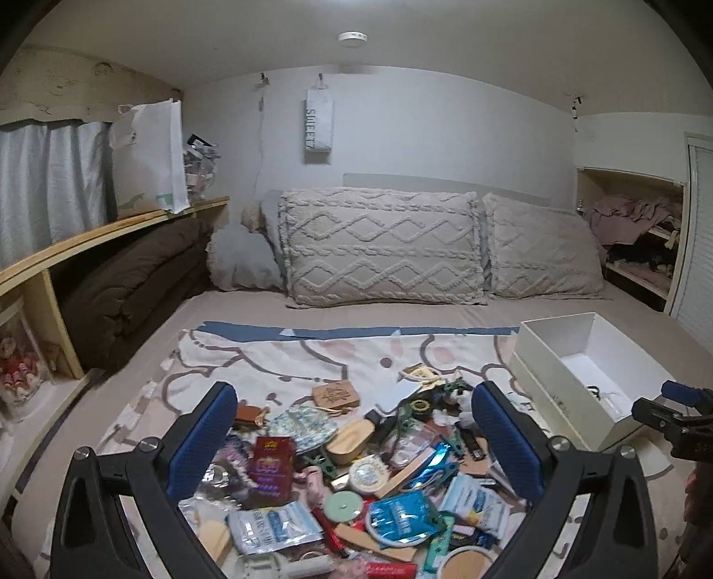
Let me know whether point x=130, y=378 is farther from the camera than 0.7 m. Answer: no
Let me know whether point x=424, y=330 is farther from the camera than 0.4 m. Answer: yes
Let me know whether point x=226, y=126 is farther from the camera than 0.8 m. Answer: yes
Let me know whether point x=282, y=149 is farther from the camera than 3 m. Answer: no
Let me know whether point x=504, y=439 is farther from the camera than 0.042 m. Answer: yes
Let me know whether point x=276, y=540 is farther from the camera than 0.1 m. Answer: yes
